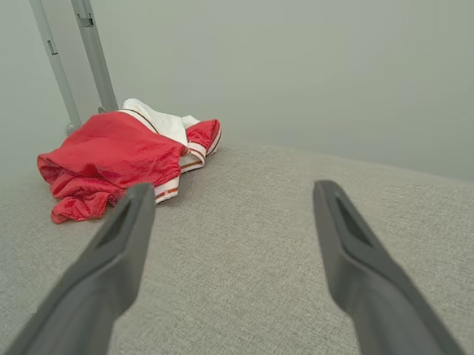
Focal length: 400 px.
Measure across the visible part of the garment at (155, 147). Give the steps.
Real span ~ 21.1 cm
Endpoints: (42, 177), (220, 131)
Span in pixels = sqrt((220 - 42)**2 + (177 - 131)**2) = 184 px
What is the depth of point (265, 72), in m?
0.789
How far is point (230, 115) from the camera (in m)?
0.888
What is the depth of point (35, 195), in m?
0.483
